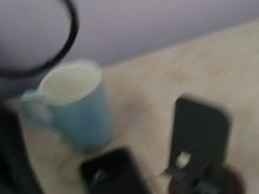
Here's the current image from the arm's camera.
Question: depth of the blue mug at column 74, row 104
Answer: 19.0 in

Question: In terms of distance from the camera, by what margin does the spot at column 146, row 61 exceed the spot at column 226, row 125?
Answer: 12.7 in

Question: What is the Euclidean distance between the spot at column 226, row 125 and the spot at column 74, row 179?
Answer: 9.4 in

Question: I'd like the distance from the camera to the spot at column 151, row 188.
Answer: 19.4 in

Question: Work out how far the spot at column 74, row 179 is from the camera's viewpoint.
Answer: 20.8 in

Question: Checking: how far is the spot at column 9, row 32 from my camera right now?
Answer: 26.5 in

